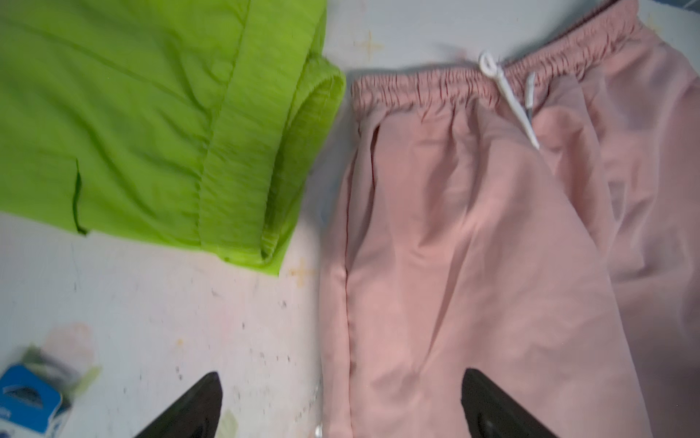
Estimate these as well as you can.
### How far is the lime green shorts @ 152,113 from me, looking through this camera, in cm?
16.7

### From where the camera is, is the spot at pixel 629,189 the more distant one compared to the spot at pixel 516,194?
yes

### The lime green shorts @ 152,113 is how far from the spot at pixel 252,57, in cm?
7.7

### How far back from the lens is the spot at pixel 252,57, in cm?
17.0

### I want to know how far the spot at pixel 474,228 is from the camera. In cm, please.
20.5

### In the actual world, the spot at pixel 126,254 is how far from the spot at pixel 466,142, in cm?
31.5

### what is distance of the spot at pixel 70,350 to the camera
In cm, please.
19.7

